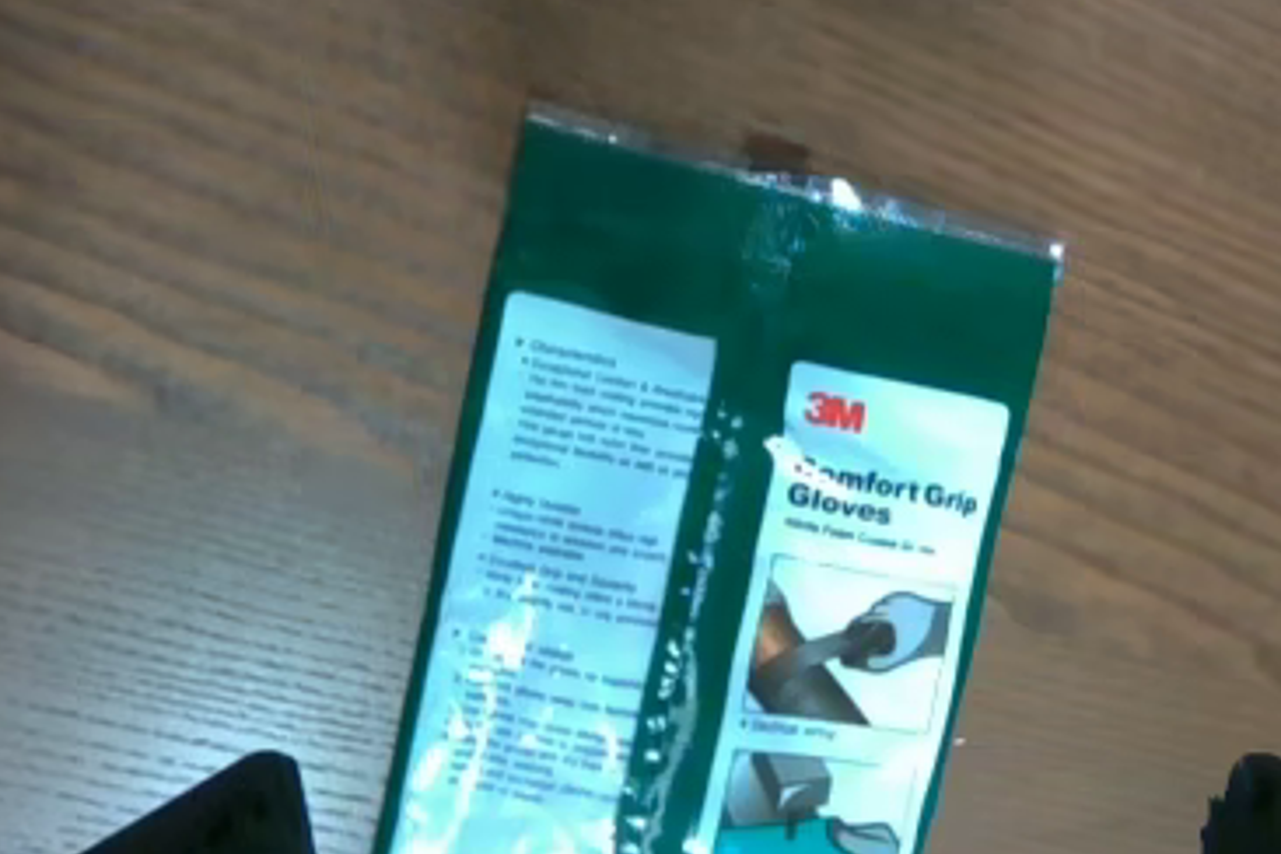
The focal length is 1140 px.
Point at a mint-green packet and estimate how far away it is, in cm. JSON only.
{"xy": [761, 341], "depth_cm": 27.6}
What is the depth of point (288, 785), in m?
0.09
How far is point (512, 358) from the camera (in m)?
0.27
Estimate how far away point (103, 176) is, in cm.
25.0
